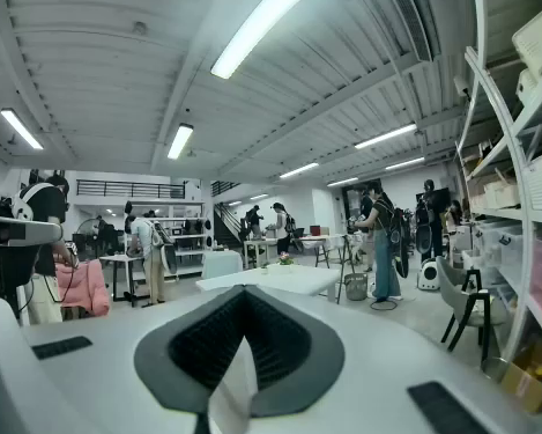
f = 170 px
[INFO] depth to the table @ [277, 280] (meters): 1.074
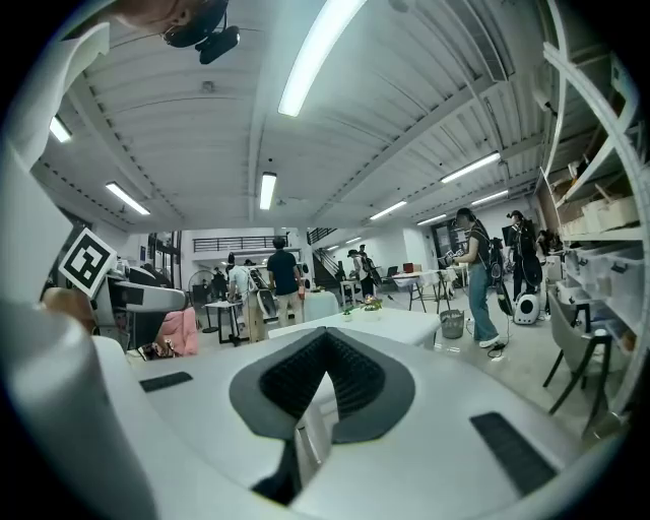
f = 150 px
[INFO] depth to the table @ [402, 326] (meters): 0.675
